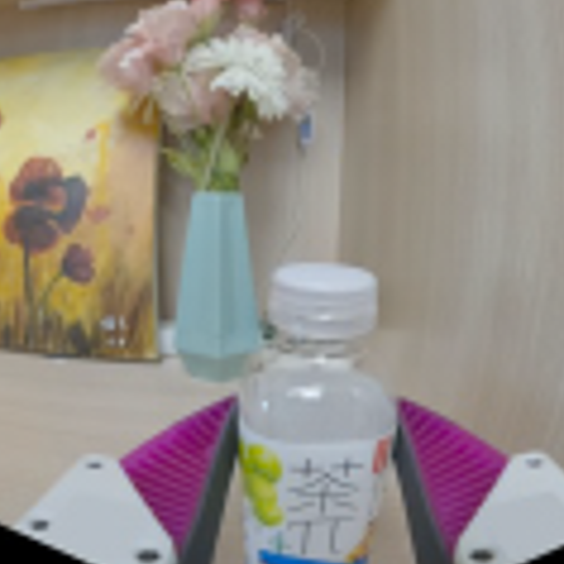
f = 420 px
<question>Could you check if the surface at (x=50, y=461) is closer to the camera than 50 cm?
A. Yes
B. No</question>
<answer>A</answer>
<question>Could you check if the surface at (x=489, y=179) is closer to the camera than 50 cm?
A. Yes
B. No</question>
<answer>A</answer>
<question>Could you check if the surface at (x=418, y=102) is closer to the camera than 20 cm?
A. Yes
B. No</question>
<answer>B</answer>
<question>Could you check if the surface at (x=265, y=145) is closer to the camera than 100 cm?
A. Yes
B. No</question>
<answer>A</answer>
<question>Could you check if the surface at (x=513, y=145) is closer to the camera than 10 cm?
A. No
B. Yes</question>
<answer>A</answer>
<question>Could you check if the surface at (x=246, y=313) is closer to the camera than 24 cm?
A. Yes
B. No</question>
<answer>B</answer>
